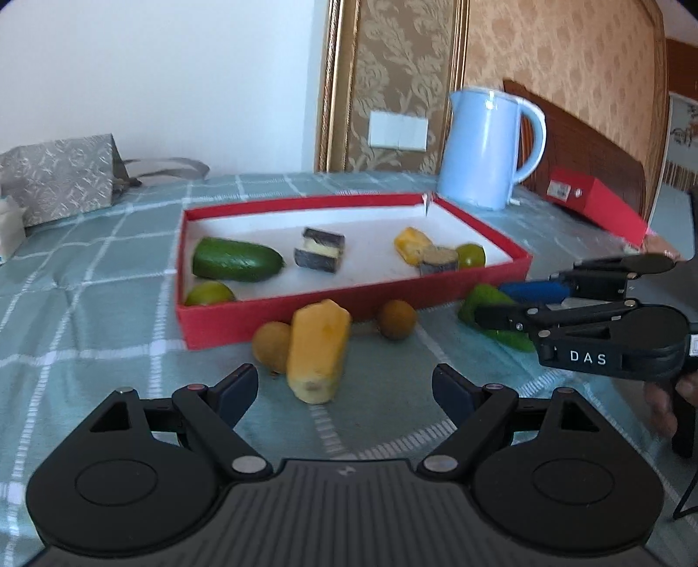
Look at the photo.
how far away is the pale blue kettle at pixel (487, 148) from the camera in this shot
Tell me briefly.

Its depth is about 528 mm.

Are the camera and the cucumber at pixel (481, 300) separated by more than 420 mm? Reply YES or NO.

NO

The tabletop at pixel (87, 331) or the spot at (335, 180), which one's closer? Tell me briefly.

The tabletop at pixel (87, 331) is the nearer one.

